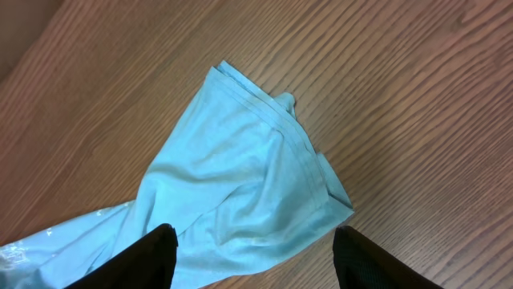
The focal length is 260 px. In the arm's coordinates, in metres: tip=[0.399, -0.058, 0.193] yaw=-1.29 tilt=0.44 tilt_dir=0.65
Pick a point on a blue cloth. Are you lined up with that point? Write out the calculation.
Blue cloth: at (239, 184)
Where the gripper would land: (284, 171)
Gap right in the picture ≈ -0.052 m
Gap up in the picture ≈ -0.017 m
Picture right, in the arm's axes = (cos(yaw), sin(yaw)) = (cos(-1.29), sin(-1.29)) = (0.277, -0.961)
Picture up, in the arm's axes = (-sin(yaw), cos(yaw)) = (0.961, 0.277)
Move = gap right × picture right + gap up × picture up = -0.052 × (0.277, -0.961) + (-0.017) × (0.961, 0.277) = (-0.031, 0.045) m
New position = tip + move = (0.399, -0.058) + (-0.031, 0.045) = (0.368, -0.013) m
Distance to move = √((-0.031)² + 0.045²) = 0.055 m
Lined up (within 0.02 m)? 0.055 ≥ 0.02, so no
